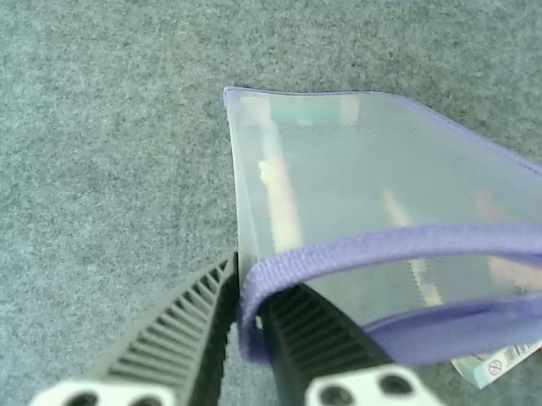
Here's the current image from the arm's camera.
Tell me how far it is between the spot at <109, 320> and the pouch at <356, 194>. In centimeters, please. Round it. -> 20 centimeters
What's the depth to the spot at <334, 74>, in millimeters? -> 292 millimeters
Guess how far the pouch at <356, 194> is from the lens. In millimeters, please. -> 249 millimeters
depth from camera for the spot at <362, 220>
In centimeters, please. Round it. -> 24 centimeters
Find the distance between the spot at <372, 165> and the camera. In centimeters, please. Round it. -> 26 centimeters
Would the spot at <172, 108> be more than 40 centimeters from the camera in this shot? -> Nope
